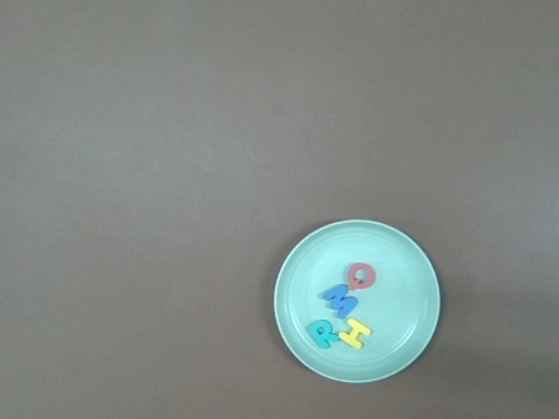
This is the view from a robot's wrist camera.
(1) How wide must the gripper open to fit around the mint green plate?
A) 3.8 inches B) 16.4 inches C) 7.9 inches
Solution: C
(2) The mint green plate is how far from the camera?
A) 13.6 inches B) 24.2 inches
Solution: B
